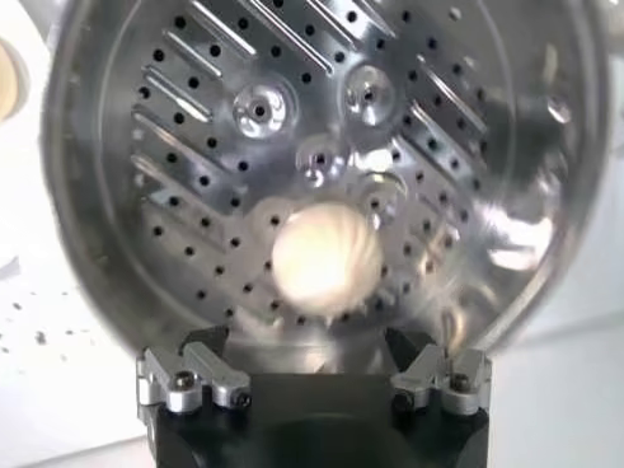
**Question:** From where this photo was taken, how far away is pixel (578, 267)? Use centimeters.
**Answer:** 56.7

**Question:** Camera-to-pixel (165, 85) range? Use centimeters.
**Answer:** 25.2

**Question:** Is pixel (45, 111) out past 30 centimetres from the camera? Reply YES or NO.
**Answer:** NO

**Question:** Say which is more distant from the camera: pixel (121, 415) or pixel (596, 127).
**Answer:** pixel (121, 415)

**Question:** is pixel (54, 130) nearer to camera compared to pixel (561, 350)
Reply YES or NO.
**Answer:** YES

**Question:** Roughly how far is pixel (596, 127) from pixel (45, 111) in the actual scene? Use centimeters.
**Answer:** 29.2

